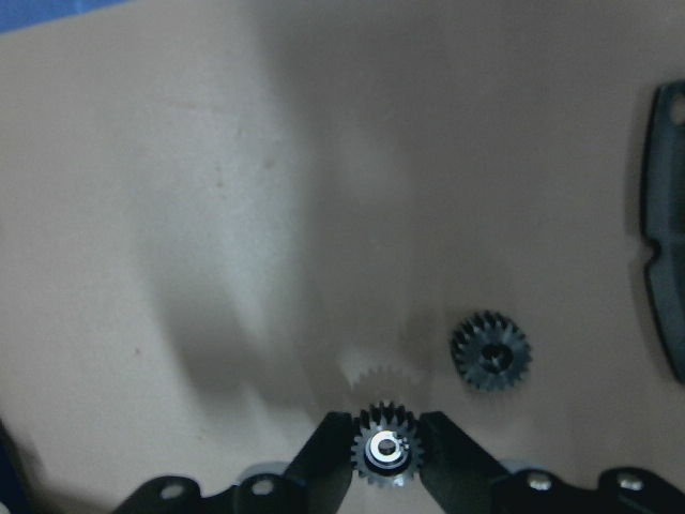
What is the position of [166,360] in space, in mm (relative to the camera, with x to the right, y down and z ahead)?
(-55, 31, 152)

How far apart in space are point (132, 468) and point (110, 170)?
0.095 meters

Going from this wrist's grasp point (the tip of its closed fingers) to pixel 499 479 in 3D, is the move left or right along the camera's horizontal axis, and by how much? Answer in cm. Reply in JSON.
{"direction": "right", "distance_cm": 2.1}

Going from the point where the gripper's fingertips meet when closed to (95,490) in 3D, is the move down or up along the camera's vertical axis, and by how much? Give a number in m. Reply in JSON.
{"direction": "down", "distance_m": 0.018}

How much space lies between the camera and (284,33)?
0.438ft

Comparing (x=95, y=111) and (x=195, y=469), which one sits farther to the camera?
(x=195, y=469)

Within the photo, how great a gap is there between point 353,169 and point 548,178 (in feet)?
0.183

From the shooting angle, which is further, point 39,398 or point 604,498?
point 39,398

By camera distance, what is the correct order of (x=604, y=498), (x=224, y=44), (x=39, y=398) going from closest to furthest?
(x=604, y=498) → (x=224, y=44) → (x=39, y=398)

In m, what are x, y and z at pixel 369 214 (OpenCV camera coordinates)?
(0.007, -0.013, 0.144)

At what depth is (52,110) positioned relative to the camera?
137 millimetres

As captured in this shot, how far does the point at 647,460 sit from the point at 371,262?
0.113 meters

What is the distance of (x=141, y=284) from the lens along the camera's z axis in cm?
14.7

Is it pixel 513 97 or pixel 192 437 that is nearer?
pixel 513 97

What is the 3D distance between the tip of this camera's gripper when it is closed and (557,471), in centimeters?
5.8

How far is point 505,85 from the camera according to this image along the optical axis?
0.137m

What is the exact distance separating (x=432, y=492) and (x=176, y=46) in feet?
0.422

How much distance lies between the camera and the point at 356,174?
0.464 feet

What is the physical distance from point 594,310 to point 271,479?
10.6 cm

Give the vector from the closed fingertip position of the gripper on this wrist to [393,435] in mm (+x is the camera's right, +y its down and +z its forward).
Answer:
(1, -8, -22)

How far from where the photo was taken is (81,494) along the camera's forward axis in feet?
0.530

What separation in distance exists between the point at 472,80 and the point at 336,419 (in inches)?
3.98

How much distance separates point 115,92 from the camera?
13.6 cm

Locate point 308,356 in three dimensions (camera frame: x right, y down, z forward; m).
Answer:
(-0.011, 0.030, 0.153)

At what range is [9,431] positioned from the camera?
15.7cm

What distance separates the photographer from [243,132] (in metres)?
0.139

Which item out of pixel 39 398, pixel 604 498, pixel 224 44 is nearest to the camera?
pixel 604 498
